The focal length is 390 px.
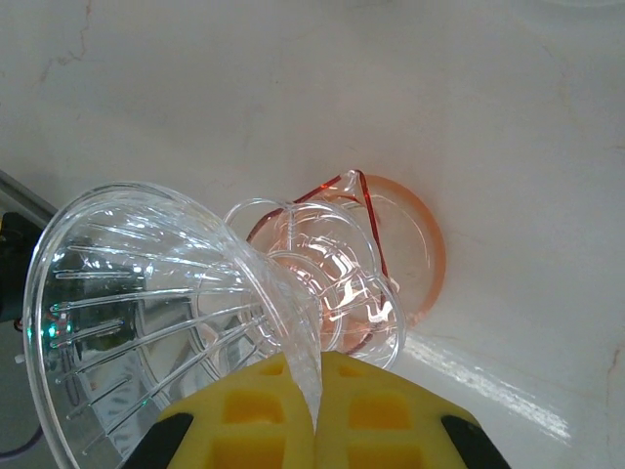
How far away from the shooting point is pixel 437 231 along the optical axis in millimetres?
232

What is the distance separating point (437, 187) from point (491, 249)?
0.047 meters

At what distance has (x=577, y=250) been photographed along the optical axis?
0.661 feet

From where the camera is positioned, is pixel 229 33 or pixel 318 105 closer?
pixel 318 105

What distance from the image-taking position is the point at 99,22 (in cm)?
34.2

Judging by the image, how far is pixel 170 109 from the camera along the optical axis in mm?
314

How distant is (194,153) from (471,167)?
0.207m

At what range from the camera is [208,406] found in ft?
0.214

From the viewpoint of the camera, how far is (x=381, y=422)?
72 millimetres

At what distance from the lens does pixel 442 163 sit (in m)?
0.227

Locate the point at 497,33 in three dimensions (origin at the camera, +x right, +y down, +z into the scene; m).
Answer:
(0.103, -0.110, 0.208)

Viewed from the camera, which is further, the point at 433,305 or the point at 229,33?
the point at 229,33

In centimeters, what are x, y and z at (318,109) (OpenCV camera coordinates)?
(0.5, -8.4, 25.8)

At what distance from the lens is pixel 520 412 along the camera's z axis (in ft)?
0.724

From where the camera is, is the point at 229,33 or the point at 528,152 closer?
the point at 528,152

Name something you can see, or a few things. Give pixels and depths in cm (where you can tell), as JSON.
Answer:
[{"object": "clear dripper", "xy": [146, 293]}, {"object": "orange server", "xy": [416, 244], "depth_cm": 23.8}]

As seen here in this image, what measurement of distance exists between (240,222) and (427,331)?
15.4cm

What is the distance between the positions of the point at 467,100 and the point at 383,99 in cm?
4.9
